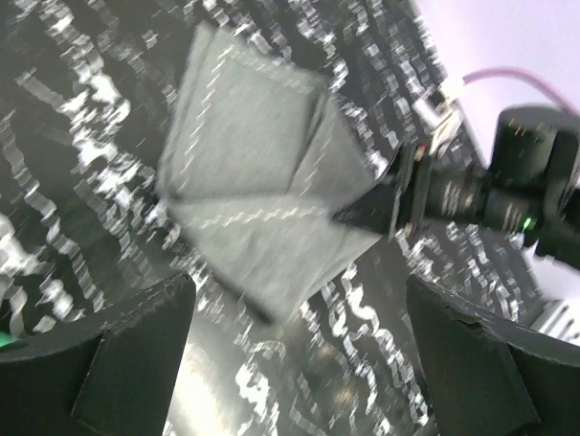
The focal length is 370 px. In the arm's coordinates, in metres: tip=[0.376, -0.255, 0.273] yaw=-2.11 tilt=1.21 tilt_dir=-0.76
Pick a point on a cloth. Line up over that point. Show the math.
Cloth: pixel (262, 158)
Where the gripper would land: (170, 315)
Gap right in the image ~ 0.086 m
Gap up in the image ~ 0.190 m
Image right, in the arm's axes = (cos(yaw), sin(yaw)) = (cos(-2.11), sin(-2.11)) = (-0.513, -0.858)
Image up, in the arm's axes = (-sin(yaw), cos(yaw)) = (0.858, -0.513)
Move = gap right * image right + gap up * image up = 0.086 * (-0.513, -0.858) + 0.190 * (0.858, -0.513) = (0.119, -0.171) m
Target = tip + move = (0.376, -0.255) + (0.119, -0.171) = (0.495, -0.426) m
Distance to move = sqrt(0.119**2 + (-0.171)**2) = 0.208 m
Lined up already (within 0.02 m)? 0.208 >= 0.02, so no
